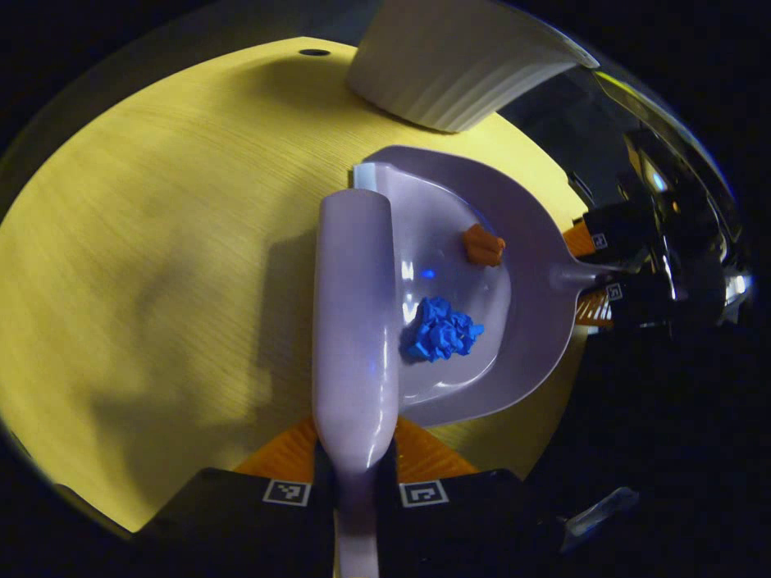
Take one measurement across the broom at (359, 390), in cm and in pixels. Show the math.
Real size ≈ 3.6 cm
Opposite edges: (312, 390), (398, 390)
Size in the image = 398 - 312 = 86 px
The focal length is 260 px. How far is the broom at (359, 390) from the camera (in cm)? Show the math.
Distance from the camera = focal length * real size / size in the image = 260 * 3.6 / 86 = 10.9 cm
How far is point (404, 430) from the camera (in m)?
0.112
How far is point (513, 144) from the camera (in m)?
0.302
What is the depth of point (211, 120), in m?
0.194
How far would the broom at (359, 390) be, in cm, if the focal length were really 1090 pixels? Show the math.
Distance from the camera = focal length * real size / size in the image = 1090 * 3.6 / 86 = 45.6 cm
